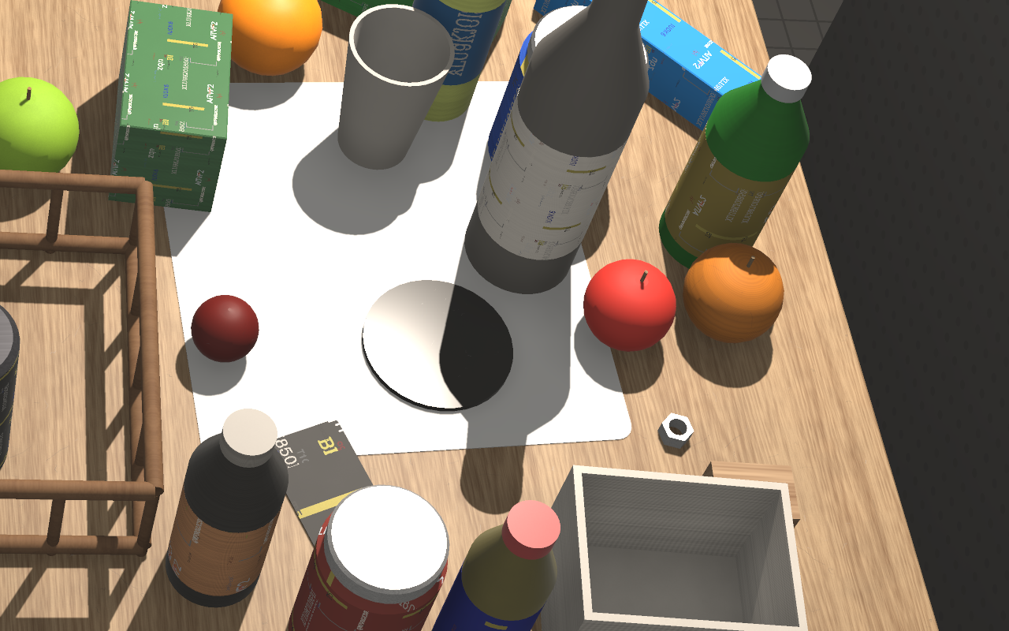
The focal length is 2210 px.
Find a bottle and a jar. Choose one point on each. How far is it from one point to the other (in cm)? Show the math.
Bottle: pixel (227, 512), depth ≈ 122.2 cm
Jar: pixel (374, 565), depth ≈ 120.8 cm
Offset in the image plane ≈ 8.7 cm
Depth offset = 122.2 − 120.8 = 1.4 cm
Distance = √(offset in the image plane² + depth offset²) = √(8.7² + 1.4²) = 8.8 cm
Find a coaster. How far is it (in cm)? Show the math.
Location: (437, 345)
Edges: (369, 311), (505, 379)
Size in the image = √((505 − 369)² + (379 − 311)²) = 152 px
True size ≈ 10.0 cm
Depth = focal length × true size ÷ size in the image = 2210 × 10.0 ÷ 152 = 145.4 cm
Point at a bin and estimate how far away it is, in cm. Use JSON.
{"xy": [673, 554], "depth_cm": 140.4}
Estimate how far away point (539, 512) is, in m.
1.210
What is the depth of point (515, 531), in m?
1.200
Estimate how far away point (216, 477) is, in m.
1.216
